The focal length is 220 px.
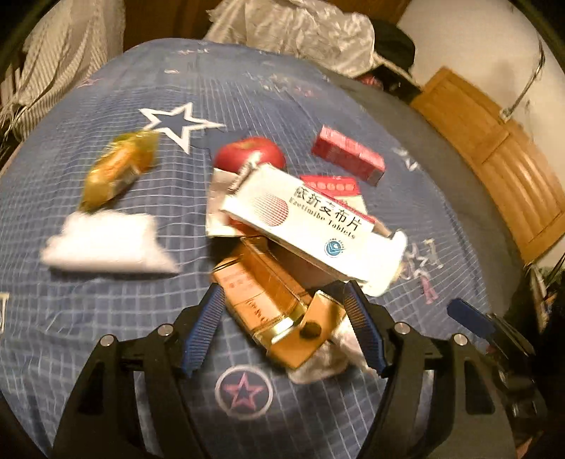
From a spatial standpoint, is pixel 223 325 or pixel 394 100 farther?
pixel 394 100

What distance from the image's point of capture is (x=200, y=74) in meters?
0.394

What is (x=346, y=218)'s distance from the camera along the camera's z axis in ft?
0.465

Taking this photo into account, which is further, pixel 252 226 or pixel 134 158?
pixel 134 158

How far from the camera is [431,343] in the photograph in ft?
0.207

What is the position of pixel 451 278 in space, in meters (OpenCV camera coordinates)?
(0.293, 0.078, 0.294)

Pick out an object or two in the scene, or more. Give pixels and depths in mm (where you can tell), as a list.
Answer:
- red carton [348, 155]: 325 mm
- blue bedspread [106, 317]
- red apple [249, 150]: 196 mm
- white tablet box [310, 226]: 143 mm
- yellow snack wrapper [116, 169]: 149 mm
- gold-brown box [268, 300]: 137 mm

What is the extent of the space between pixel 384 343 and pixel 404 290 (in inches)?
8.26

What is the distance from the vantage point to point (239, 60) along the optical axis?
1.802ft

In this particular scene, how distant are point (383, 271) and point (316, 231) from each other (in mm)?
53

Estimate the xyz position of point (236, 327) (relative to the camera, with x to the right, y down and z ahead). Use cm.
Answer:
(-3.6, 6.8, 14.4)

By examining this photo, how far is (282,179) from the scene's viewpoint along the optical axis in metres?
0.157

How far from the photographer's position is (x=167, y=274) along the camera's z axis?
14.8 cm

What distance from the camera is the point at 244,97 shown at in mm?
376

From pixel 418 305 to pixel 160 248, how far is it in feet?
0.978

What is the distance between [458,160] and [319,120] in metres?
1.015

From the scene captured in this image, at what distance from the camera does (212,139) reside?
0.877ft

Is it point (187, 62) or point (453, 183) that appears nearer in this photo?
point (187, 62)
